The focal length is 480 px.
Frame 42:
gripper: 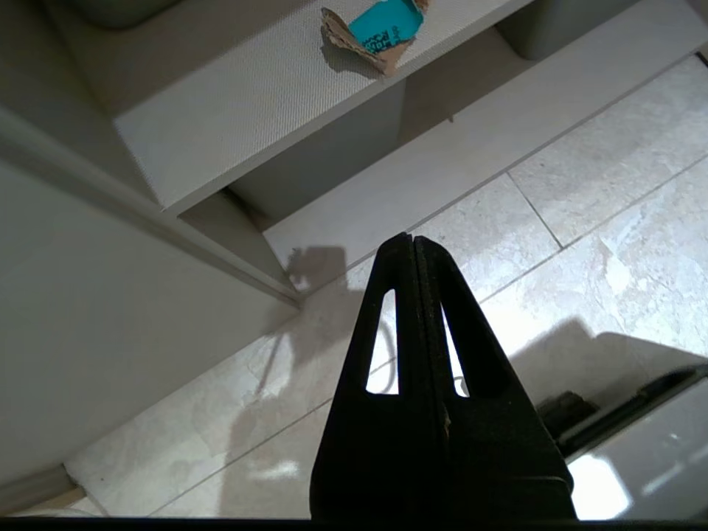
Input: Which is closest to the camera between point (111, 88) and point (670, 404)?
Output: It looks like point (111, 88) is nearer.
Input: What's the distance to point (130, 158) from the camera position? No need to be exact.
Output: That's 29cm.
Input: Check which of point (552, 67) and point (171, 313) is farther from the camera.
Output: Point (552, 67), I'd say.
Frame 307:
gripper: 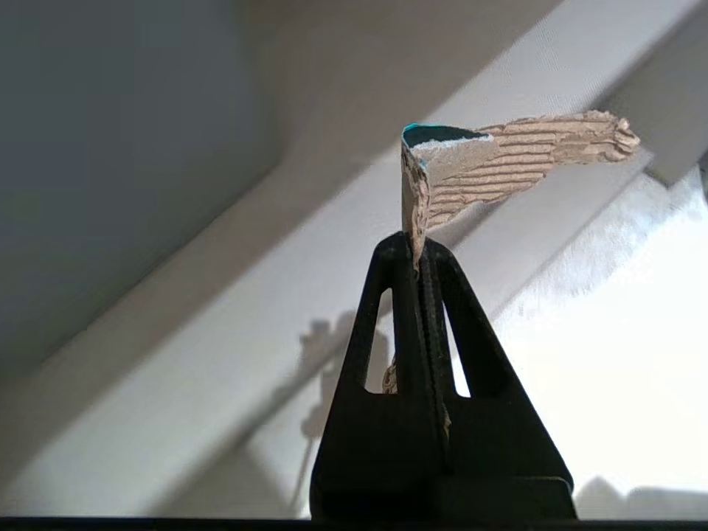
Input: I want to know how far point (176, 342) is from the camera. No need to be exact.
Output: The camera is 30cm from point (176, 342).
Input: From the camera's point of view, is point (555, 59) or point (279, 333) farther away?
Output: It's point (555, 59).
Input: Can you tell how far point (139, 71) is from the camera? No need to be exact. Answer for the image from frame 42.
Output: Estimated at 31cm.
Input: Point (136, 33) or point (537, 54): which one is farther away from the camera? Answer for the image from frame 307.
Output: That's point (537, 54).
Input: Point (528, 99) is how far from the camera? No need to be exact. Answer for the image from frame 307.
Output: Approximately 35cm.
